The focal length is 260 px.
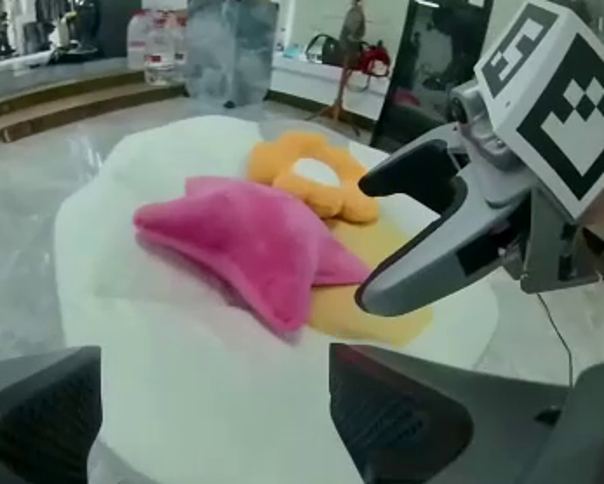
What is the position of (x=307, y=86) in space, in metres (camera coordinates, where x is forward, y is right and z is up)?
(1.962, 0.098, 1.245)

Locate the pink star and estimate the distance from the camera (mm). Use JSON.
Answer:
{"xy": [234, 244], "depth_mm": 332}

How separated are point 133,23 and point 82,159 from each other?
1.631 m

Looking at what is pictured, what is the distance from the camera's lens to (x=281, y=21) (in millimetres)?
1753

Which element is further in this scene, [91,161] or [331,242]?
[91,161]

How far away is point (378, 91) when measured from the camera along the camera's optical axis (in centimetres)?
177.5

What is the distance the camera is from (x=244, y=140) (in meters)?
0.669

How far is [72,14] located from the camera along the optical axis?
1548 millimetres

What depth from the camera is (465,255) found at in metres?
0.122

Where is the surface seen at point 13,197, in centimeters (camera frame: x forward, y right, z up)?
(57.6, -102.8, 14.4)

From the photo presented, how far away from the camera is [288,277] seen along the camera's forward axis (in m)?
0.324

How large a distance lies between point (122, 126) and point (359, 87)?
65.48 inches

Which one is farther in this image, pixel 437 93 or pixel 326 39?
pixel 326 39

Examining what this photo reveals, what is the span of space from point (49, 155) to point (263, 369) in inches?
53.14

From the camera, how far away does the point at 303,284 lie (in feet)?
1.087

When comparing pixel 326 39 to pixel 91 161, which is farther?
pixel 326 39

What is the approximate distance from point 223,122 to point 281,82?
170.1 centimetres

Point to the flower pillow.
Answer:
(315, 174)

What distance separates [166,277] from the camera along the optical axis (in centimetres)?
30.2
